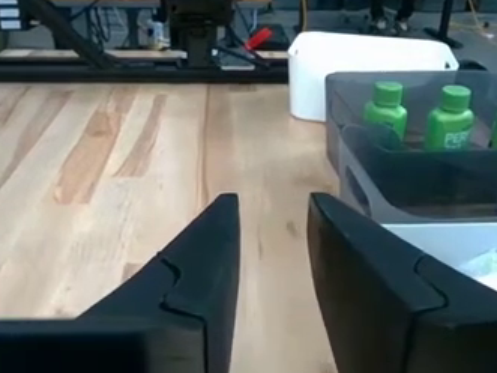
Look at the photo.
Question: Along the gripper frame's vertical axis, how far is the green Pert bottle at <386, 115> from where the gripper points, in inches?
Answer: down by 2.9 inches

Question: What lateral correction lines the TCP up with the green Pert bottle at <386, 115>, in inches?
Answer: right by 4.6 inches

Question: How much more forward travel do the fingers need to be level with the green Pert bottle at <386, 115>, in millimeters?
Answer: around 300 millimeters

